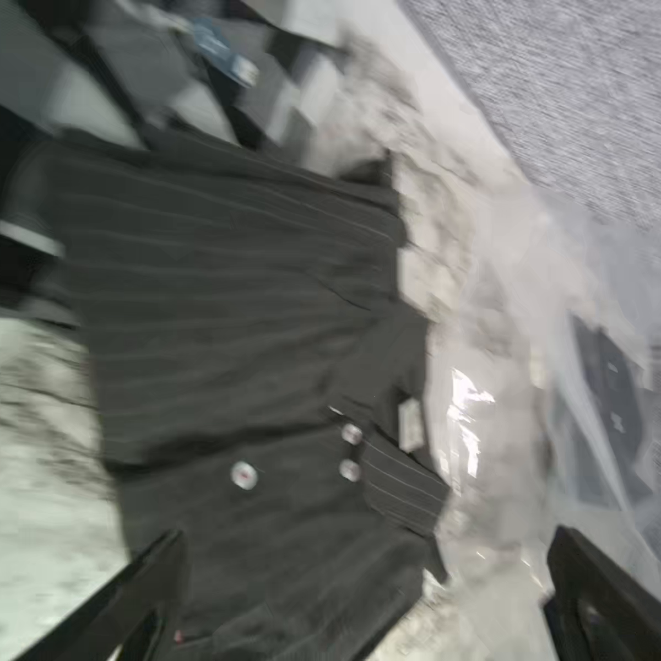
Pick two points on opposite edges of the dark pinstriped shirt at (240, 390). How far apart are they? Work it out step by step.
Actual size ≈ 24.0 cm
Opposite edges: (101, 422), (424, 348)
Size in the image = √((424 - 101)² + (422 - 348)²) = 331 px
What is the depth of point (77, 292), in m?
0.17
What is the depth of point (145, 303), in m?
0.19
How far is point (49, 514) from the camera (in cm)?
17.3
